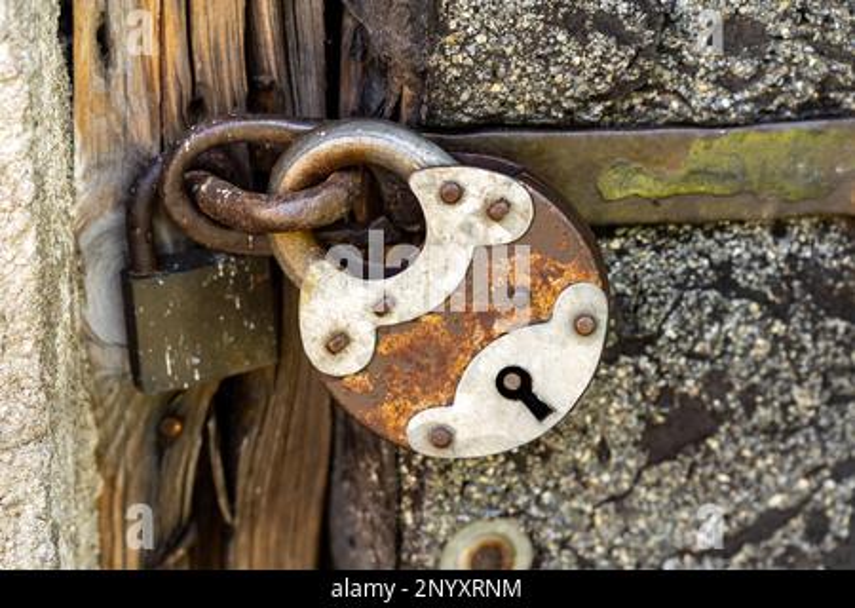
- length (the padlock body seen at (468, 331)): 86 mm.
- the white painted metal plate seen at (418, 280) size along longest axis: 78 mm.
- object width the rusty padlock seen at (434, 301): 85 mm.
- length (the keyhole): 19 mm.
